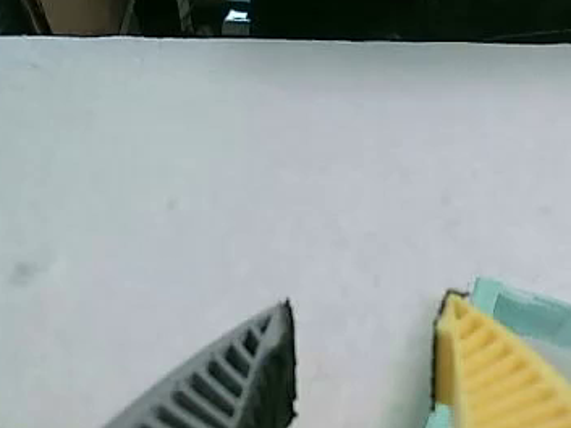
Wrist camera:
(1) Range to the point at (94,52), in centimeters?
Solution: 47.6 centimeters.
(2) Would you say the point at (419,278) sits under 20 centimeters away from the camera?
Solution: No.
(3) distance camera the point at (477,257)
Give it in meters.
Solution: 0.323 meters.
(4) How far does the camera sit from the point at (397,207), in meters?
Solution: 0.351 meters.
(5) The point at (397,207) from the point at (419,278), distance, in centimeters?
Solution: 4.7 centimeters.
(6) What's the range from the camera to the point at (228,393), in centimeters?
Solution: 10.8 centimeters.
